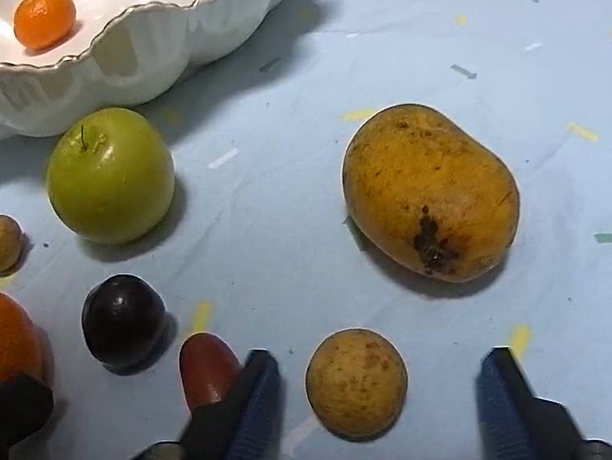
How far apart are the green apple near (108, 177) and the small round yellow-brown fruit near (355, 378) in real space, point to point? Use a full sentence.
The 3D distance between the green apple near (108, 177) and the small round yellow-brown fruit near (355, 378) comes to 10.1 cm.

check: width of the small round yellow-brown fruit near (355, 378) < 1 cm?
No.

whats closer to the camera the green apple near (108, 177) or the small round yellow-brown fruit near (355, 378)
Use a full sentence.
Looking at the green apple near (108, 177) and the small round yellow-brown fruit near (355, 378), the camera sits closer to the small round yellow-brown fruit.

